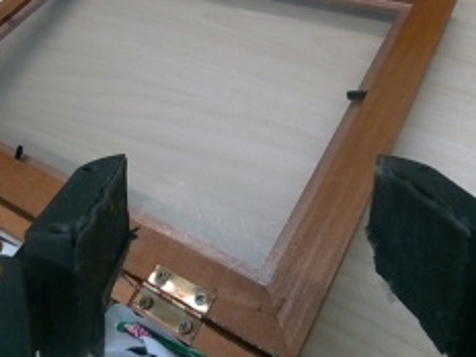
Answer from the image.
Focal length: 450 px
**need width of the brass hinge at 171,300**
15 millimeters

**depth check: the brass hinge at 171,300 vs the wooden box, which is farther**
the wooden box

